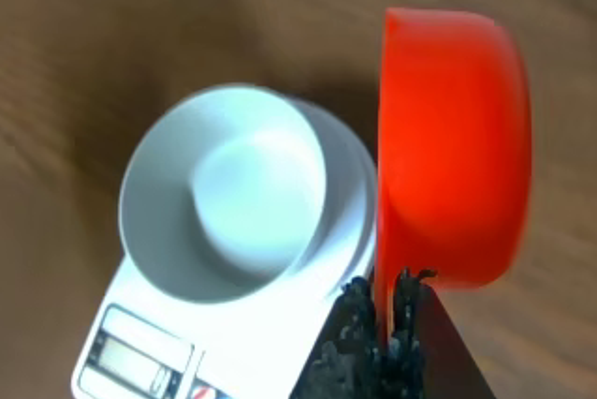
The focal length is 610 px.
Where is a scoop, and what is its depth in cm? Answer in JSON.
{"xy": [455, 120], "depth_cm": 10.3}
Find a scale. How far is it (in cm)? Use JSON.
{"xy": [189, 366], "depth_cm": 36.1}
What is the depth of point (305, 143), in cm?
34.3
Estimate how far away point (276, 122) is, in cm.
35.7
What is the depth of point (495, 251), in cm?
10.6
